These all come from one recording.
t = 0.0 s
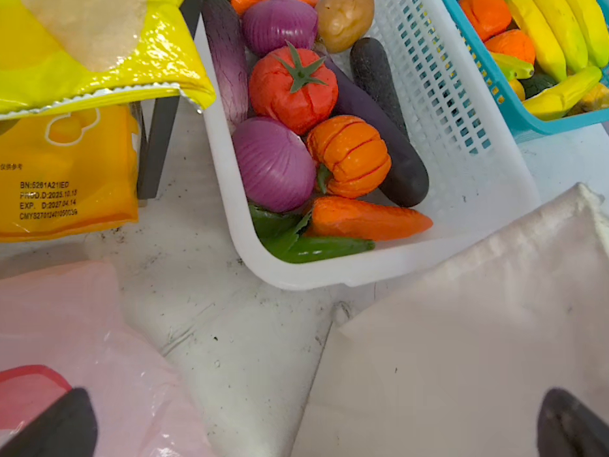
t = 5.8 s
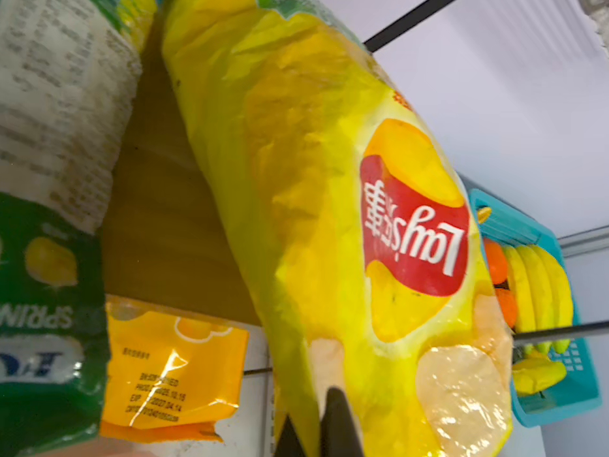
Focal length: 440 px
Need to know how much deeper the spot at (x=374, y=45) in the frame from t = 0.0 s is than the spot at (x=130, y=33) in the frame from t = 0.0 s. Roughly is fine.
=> 31cm
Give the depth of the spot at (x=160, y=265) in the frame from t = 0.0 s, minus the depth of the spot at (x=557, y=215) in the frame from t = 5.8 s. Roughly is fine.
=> -45cm
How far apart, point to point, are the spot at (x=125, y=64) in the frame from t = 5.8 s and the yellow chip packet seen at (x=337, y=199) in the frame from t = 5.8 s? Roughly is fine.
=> 9cm
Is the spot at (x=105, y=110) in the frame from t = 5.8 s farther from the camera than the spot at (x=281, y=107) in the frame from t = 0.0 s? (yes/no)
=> No
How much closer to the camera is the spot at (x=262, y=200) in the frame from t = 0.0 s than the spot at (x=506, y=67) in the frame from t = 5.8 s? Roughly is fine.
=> 16cm
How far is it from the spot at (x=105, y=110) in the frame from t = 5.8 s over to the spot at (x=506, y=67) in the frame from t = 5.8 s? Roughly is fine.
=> 49cm
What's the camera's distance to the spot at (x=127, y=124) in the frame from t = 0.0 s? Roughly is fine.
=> 28cm
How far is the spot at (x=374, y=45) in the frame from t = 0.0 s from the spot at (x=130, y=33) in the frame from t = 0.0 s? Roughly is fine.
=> 36cm
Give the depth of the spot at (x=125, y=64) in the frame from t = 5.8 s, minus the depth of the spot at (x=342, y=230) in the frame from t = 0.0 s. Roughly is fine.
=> -21cm
